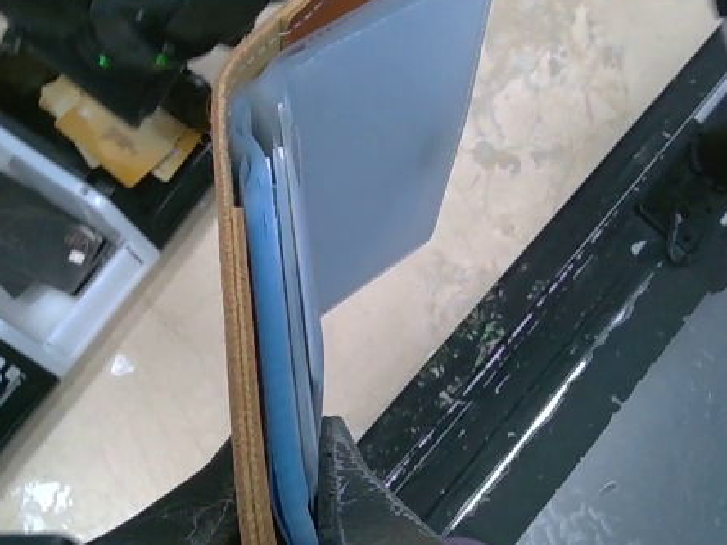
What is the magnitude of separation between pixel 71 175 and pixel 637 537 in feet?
1.727

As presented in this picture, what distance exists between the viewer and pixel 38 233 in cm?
49.5

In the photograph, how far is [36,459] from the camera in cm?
45.9

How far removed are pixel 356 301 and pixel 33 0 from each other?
32.9 centimetres

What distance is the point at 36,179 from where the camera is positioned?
47.1 centimetres

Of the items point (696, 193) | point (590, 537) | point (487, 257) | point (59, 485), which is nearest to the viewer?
point (59, 485)

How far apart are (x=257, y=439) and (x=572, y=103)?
63.3 cm

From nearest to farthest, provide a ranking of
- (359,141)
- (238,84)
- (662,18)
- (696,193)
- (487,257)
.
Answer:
(238,84)
(359,141)
(487,257)
(696,193)
(662,18)

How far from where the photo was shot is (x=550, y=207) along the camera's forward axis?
60.4 centimetres

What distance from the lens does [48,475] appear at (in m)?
0.457

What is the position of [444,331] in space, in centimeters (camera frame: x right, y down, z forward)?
(6.9, 5.1, 54.9)

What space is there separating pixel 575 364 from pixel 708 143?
0.247 metres

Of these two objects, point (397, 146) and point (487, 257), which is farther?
point (487, 257)

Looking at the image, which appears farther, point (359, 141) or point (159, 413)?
point (159, 413)

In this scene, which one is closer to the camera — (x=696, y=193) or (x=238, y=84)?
(x=238, y=84)

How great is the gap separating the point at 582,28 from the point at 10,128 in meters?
0.542

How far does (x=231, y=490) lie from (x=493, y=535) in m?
0.457

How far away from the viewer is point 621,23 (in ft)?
2.244

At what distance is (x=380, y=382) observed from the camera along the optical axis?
526mm

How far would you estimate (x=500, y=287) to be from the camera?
57.1cm

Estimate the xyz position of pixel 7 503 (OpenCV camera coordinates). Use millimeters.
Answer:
(-265, 171, 446)

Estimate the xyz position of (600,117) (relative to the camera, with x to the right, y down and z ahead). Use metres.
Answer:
(0.230, -0.151, 0.644)

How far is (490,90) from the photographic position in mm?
630
